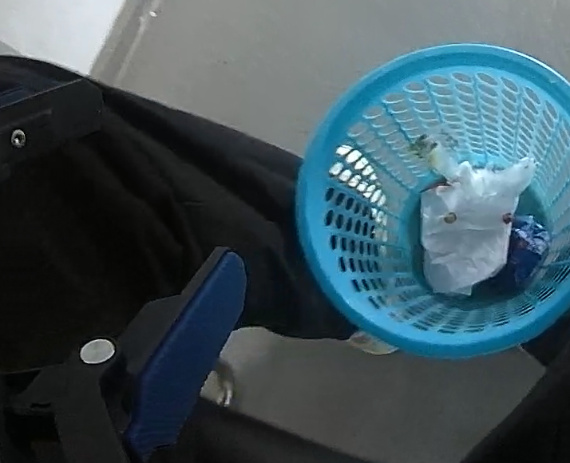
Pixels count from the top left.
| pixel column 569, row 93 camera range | 333 mm. |
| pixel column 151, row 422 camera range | 81 mm. |
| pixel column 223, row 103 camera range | 802 mm. |
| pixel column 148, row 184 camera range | 283 mm. |
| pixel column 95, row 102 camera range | 166 mm. |
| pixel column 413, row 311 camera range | 447 mm. |
